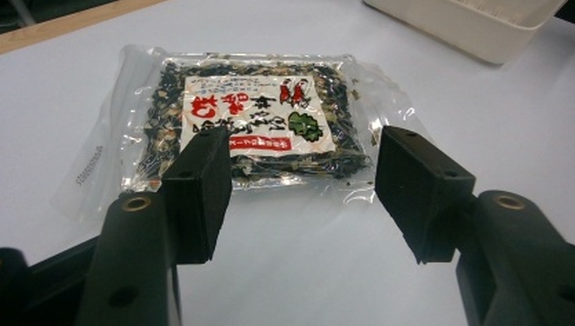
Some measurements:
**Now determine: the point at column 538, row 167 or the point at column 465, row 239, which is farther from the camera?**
the point at column 538, row 167

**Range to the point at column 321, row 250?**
20.3 centimeters

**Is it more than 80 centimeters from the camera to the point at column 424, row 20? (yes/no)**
no

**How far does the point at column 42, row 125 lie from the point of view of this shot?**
24.4 centimeters

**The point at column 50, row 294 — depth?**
6.3 centimeters

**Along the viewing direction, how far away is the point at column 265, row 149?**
22.8 centimeters

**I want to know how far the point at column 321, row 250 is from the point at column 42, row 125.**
24.6 centimeters

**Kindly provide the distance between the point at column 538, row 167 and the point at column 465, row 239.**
26.5 centimeters

